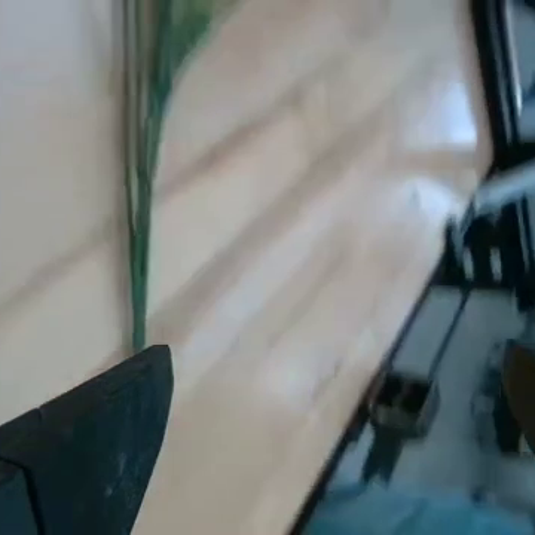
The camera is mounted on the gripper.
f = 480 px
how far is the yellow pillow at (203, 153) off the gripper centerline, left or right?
The camera can't see the yellow pillow from here.
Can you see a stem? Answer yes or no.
yes
